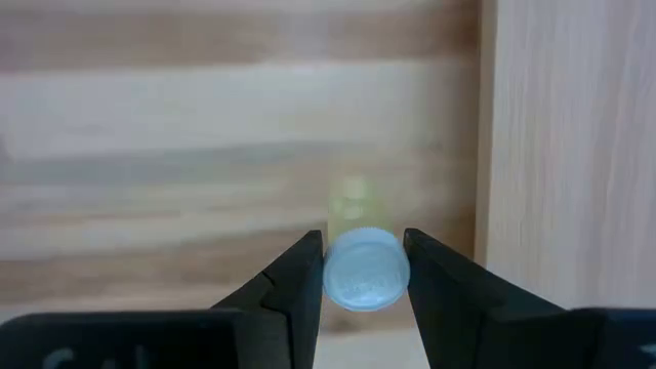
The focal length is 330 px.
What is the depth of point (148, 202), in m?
0.195
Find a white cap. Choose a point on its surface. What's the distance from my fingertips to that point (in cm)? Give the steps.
Where the fingertips would meet: pixel (361, 246), depth ~ 11.0 cm
White cap: pixel (367, 265), depth ~ 9.4 cm
Ahead = object depth - fingertip depth = 9.4 - 11.0 = -1.6 cm
Right of the fingertips ~ 0.0 cm
Down from the fingertips ~ 0.3 cm
Total distance = sqrt(ahead**2 + right**2 + down**2) = sqrt((-1.6)**2 + 0.0**2 + 0.3**2) = 1.6 cm
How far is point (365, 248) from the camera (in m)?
0.093
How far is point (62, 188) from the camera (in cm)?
18.9
